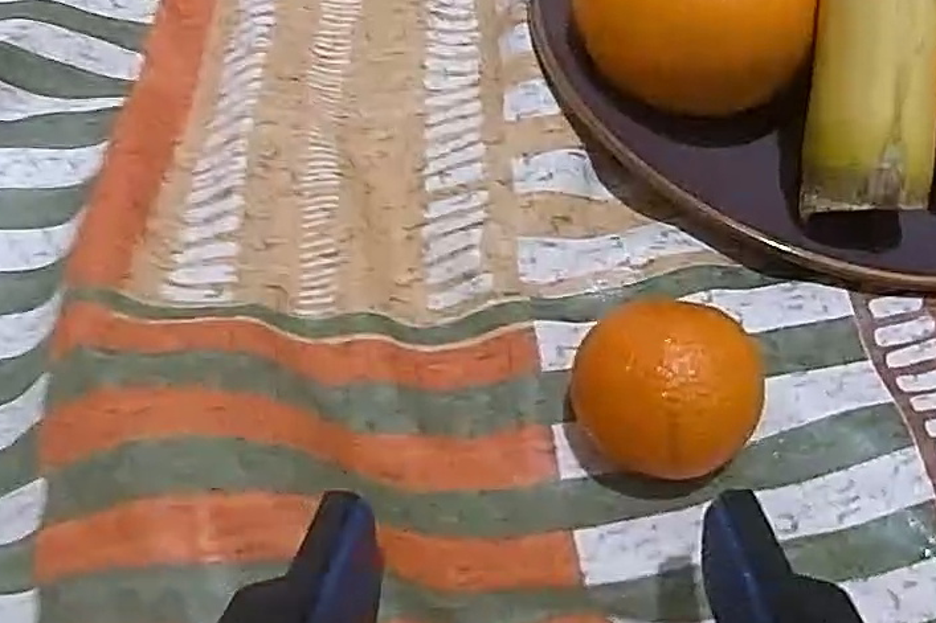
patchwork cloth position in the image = (13,139)
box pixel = No box in view.
